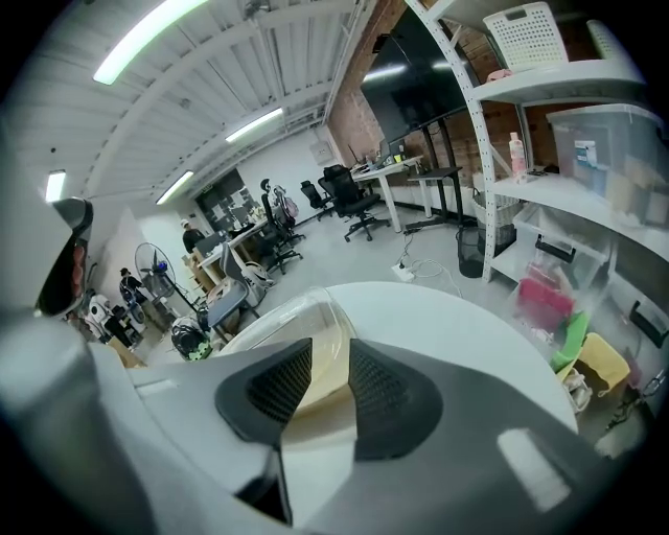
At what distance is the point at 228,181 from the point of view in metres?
3.78

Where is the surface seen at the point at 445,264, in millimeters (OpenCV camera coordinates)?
(824, 7, 1016)

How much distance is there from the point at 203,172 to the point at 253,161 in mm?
1358

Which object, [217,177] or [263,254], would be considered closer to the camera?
[263,254]

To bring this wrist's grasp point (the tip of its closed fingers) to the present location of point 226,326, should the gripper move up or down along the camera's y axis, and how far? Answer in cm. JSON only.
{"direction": "down", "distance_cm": 54.7}

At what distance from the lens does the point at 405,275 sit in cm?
112.3

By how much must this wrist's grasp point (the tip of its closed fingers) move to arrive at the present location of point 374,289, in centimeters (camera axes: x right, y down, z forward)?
(7.0, -1.4, 12.5)

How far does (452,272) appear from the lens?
0.94 m

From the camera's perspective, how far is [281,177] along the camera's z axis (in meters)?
3.92

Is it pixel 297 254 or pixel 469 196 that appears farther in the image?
pixel 297 254

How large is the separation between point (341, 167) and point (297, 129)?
266.1 cm

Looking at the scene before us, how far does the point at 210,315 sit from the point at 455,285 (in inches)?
68.44

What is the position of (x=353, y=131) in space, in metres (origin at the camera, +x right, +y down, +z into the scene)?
(0.409, -2.544, 2.513)

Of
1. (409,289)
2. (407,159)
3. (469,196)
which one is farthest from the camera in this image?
(407,159)

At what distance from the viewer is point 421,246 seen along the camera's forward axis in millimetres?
1317

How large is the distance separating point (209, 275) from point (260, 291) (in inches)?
30.23

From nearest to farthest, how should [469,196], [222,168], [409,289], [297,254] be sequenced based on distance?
[409,289] < [469,196] < [297,254] < [222,168]

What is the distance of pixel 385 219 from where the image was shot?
6.658 ft

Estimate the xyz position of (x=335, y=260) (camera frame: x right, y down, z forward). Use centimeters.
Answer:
(2.9, -3.7, 180.9)

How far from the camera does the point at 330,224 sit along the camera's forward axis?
10.659ft

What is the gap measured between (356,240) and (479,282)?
143.1cm

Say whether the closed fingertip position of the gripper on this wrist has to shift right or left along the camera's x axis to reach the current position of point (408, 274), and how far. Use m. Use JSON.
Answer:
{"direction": "right", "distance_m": 0.569}

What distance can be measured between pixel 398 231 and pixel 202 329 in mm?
2410

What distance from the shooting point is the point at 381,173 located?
142.8cm

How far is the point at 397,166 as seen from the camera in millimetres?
1391

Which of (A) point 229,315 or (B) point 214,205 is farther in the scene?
(B) point 214,205

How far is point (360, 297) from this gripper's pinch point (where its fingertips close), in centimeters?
13.8
